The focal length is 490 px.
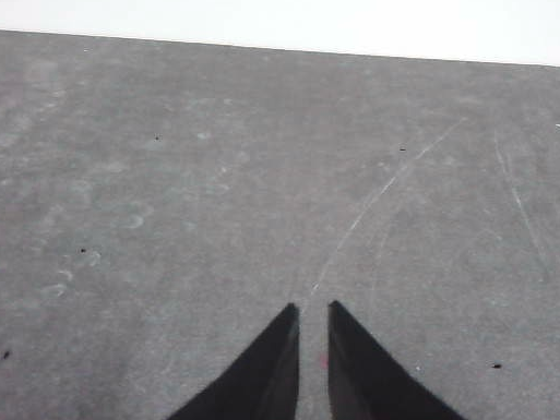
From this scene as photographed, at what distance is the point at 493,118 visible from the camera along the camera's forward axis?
53.9cm

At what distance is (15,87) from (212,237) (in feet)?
1.049

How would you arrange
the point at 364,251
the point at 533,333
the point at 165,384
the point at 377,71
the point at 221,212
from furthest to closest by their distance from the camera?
the point at 377,71 > the point at 221,212 > the point at 364,251 > the point at 533,333 > the point at 165,384

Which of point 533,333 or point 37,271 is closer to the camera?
point 533,333

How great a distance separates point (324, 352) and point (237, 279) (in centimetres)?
7.4

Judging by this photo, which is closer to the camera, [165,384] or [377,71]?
[165,384]

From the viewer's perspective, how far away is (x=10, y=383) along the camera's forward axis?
0.239 meters

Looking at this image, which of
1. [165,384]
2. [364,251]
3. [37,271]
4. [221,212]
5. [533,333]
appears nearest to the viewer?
[165,384]

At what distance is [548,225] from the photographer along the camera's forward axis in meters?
0.370

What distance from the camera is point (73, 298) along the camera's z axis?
0.285m

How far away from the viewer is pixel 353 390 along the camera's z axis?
8.6 cm

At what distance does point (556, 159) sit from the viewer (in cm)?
46.3

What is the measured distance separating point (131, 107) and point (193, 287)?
267mm

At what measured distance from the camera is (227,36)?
676 millimetres

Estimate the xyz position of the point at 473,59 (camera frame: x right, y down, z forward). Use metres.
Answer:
(0.278, -0.217, 0.691)

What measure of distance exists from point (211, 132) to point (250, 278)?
20.3 cm

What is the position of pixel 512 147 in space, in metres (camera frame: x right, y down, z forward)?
(0.232, -0.062, 0.480)

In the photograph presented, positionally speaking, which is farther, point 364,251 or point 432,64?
point 432,64

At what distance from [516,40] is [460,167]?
0.353 m

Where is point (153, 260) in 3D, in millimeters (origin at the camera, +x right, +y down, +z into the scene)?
(-79, 31, 314)

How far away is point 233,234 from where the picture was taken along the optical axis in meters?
0.341

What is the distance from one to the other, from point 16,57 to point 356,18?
0.421 m

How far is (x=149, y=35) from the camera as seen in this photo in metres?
0.675
